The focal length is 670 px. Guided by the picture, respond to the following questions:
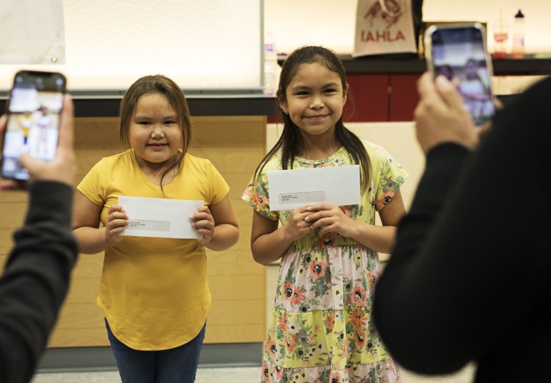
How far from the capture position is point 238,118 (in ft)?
9.59

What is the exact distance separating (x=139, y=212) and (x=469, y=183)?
1.39 m

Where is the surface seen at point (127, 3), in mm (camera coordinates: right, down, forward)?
(-623, -789, 2820)

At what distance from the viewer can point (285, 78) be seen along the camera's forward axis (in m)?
2.11

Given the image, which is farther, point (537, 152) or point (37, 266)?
point (37, 266)

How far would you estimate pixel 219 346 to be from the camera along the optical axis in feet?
10.3

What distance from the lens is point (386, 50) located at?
4.66 metres

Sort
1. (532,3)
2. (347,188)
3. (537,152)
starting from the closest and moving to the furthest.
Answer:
1. (537,152)
2. (347,188)
3. (532,3)

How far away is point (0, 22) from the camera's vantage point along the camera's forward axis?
110 inches

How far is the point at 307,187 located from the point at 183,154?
0.42m

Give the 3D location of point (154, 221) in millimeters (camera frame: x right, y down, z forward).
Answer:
(-359, 88, 1985)

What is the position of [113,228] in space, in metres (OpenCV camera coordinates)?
(-0.47, 0.11, 1.94)

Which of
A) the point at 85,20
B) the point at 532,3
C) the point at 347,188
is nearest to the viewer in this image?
the point at 347,188

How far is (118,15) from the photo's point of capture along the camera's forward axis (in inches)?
111

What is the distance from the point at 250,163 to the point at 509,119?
2.27 metres

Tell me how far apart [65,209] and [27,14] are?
2.18m

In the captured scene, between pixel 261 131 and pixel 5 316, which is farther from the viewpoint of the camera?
pixel 261 131

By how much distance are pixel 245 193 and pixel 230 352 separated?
1.25 meters

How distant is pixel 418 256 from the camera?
79 cm

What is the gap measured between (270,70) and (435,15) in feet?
8.95

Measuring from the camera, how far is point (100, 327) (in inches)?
121

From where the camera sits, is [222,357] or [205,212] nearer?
[205,212]

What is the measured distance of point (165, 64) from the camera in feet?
9.38
